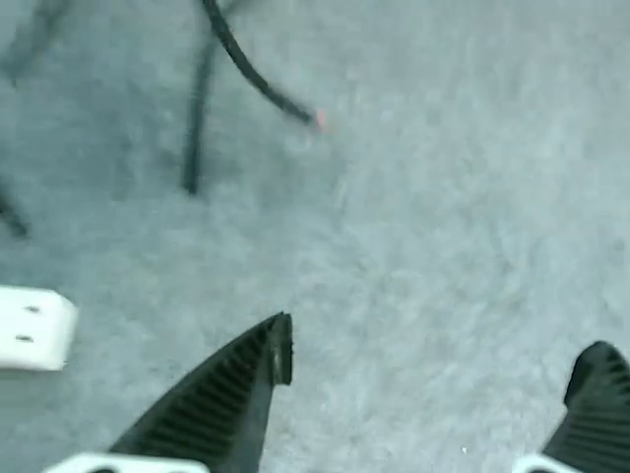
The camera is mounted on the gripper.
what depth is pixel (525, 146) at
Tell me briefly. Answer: Somewhere near 8.4 inches.
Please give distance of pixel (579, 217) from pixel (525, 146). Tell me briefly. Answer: It comes to 1.7 inches.
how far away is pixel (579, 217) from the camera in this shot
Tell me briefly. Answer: The depth is 8.6 inches.
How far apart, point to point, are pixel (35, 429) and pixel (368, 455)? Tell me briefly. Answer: I get 5.9 inches.
